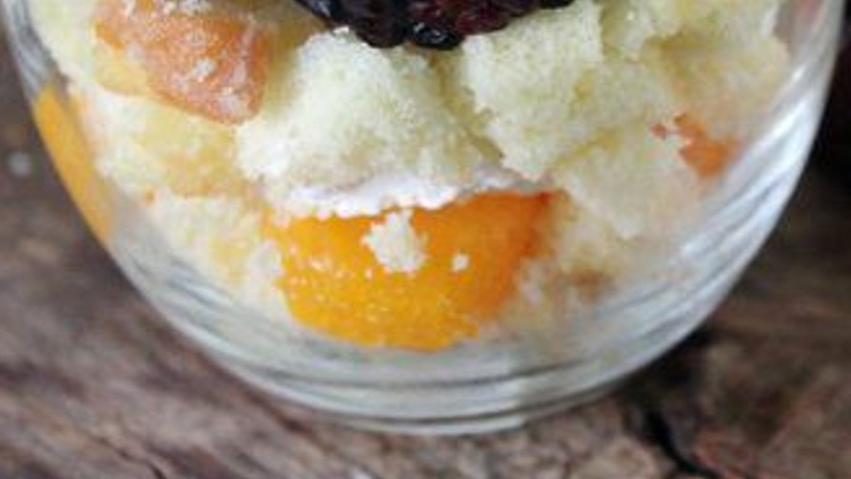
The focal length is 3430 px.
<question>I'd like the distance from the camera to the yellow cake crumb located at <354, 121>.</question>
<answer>12.1 in</answer>
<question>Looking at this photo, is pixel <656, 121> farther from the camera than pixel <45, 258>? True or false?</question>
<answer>false</answer>
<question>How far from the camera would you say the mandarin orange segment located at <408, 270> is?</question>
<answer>12.5 in</answer>
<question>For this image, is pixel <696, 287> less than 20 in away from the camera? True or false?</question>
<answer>true</answer>
